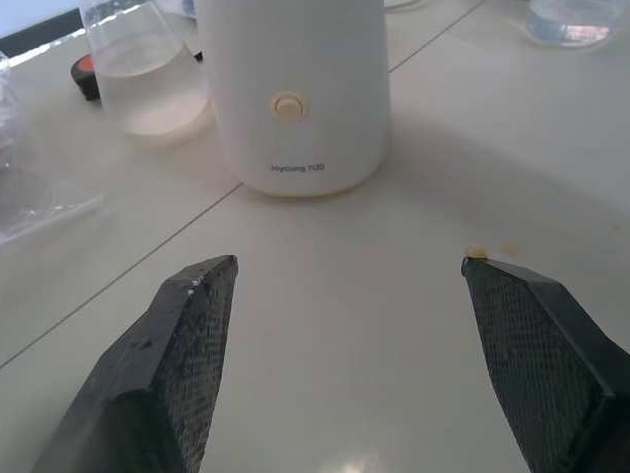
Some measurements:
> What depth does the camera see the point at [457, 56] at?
Approximately 42 cm.
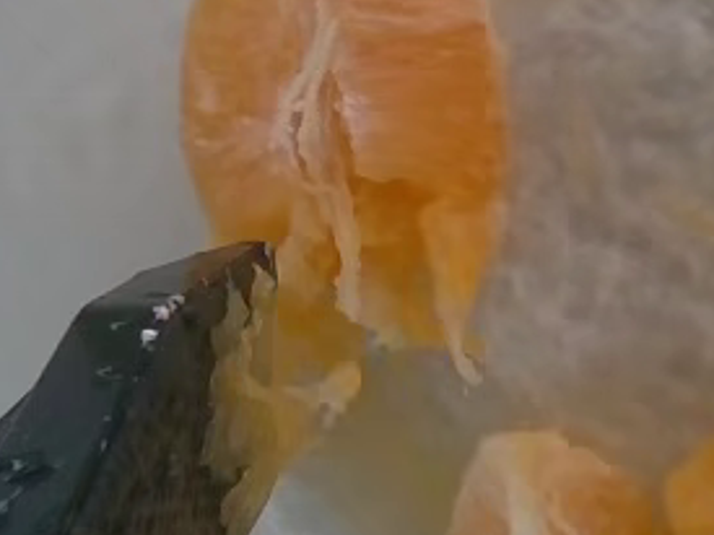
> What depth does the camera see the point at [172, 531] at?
Approximately 8 cm.
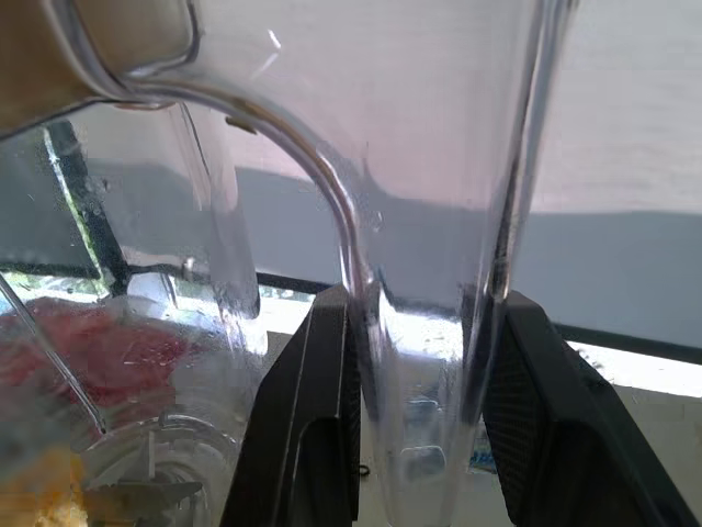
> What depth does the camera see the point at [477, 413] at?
Approximately 8 cm.
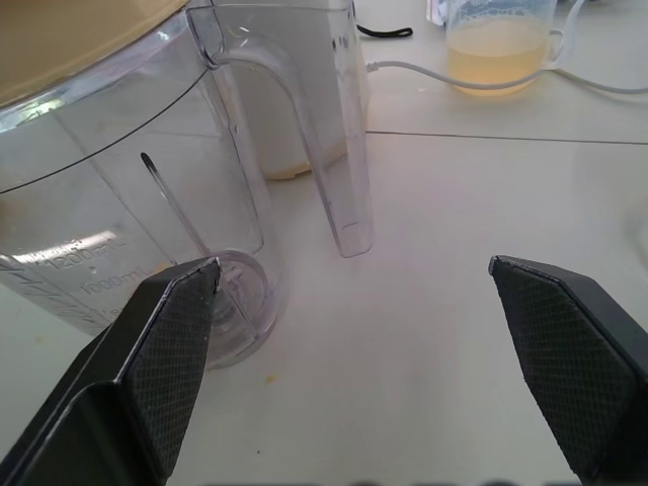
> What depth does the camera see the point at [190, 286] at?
Approximately 8 cm.
